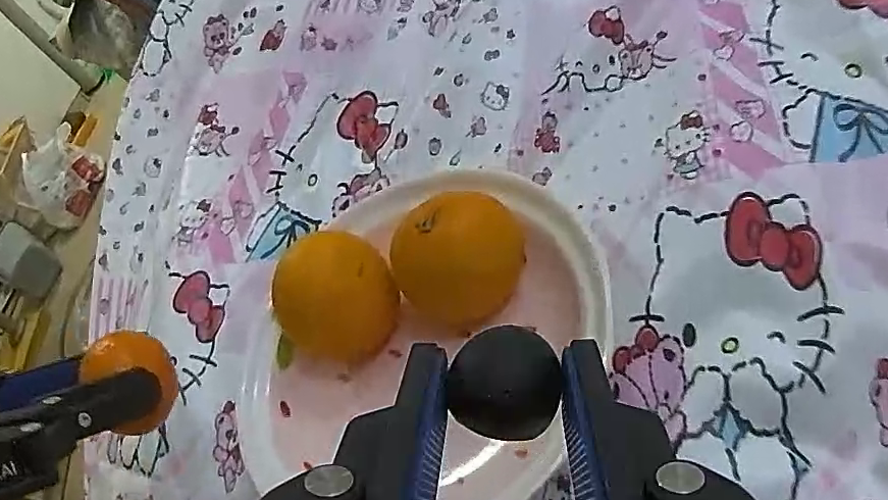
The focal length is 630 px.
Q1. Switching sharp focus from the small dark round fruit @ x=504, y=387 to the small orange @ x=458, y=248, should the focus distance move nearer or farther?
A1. Farther.

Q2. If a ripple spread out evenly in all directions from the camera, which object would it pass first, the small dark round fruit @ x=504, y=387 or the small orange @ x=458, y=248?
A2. The small dark round fruit.

